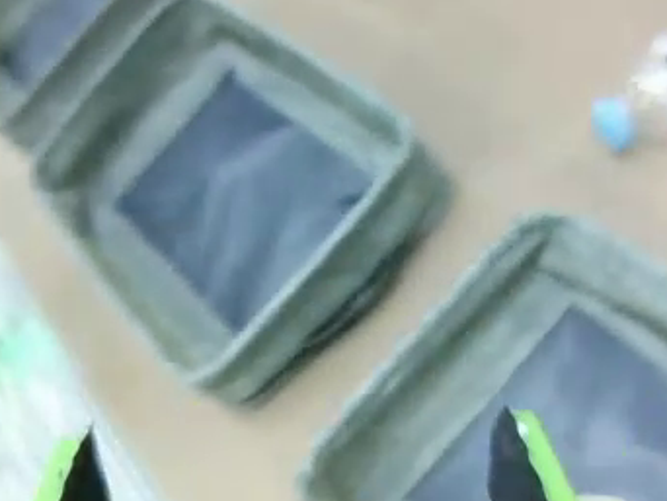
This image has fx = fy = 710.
Could you figure out which of the spot at pixel (176,486) and the spot at pixel (221,201) is farther away?
1. the spot at pixel (176,486)
2. the spot at pixel (221,201)
2.

Which of the spot at pixel (396,246) or the spot at pixel (236,170) is the shorter distance from the camera?
1. the spot at pixel (236,170)
2. the spot at pixel (396,246)
2.

farther from camera: the spot at pixel (88,379) than the spot at pixel (373,279)?
1. No
2. Yes
2.

How far is the spot at pixel (508,75) from where the picture was taken?
1. 29.4 cm
2. 50.9 cm
2.

